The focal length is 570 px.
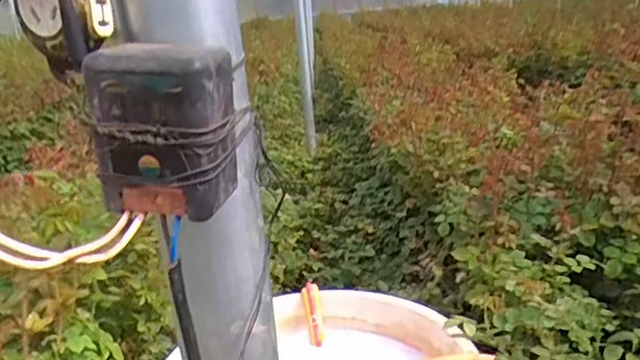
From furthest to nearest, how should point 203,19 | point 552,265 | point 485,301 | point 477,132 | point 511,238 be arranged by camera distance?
point 477,132 → point 511,238 → point 552,265 → point 485,301 → point 203,19

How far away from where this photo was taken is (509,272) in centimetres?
141.1

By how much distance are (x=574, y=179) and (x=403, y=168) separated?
0.940m

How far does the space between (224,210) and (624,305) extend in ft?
5.534

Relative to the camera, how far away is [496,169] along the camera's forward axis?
78.47 inches

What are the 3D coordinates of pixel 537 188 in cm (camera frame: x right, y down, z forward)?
(65.2, 2.7, 169.6)

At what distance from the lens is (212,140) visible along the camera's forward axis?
0.995 ft

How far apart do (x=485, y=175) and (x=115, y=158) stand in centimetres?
185.8

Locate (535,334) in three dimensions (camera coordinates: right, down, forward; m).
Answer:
(0.428, 0.306, 1.128)

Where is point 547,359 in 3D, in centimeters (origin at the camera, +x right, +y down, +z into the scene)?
(44.6, 35.2, 111.3)

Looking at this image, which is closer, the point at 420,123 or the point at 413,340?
the point at 413,340

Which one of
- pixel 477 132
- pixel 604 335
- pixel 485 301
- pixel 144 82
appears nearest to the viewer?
pixel 144 82

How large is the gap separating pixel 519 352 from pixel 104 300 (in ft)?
3.363

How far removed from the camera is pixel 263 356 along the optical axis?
42.6 centimetres

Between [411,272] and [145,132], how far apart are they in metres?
2.359

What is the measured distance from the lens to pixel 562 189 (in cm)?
177.9

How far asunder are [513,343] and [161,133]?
1.021 meters

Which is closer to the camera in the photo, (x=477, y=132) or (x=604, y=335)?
(x=604, y=335)

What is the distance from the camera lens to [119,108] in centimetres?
29.9

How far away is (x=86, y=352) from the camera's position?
139.9 cm

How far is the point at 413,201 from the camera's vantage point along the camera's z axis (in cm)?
260.2

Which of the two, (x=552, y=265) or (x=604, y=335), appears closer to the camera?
(x=604, y=335)

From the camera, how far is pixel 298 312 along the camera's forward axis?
165.8cm
